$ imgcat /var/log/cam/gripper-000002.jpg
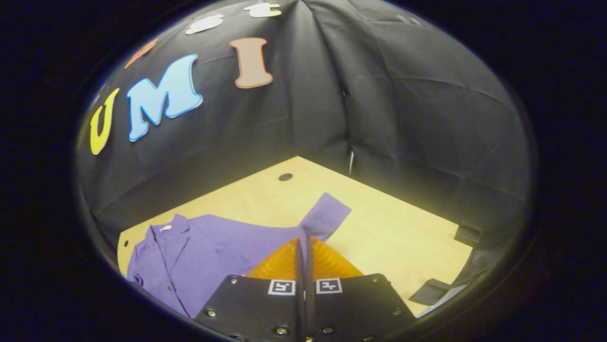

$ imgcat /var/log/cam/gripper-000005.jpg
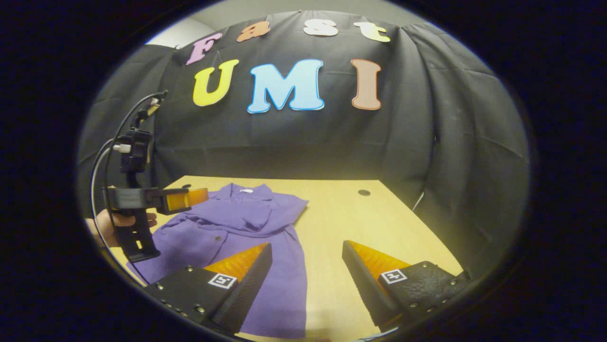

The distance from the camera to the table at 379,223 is 369 mm.
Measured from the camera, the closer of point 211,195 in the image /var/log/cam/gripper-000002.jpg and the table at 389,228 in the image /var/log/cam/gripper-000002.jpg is the table at 389,228 in the image /var/log/cam/gripper-000002.jpg.
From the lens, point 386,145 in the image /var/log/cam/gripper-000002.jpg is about 526 mm away.
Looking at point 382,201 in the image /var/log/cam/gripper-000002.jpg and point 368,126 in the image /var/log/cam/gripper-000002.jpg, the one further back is point 368,126 in the image /var/log/cam/gripper-000002.jpg.
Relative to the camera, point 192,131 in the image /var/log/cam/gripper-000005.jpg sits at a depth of 661 mm.
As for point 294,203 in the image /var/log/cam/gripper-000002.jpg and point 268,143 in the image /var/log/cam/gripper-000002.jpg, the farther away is point 268,143 in the image /var/log/cam/gripper-000002.jpg.
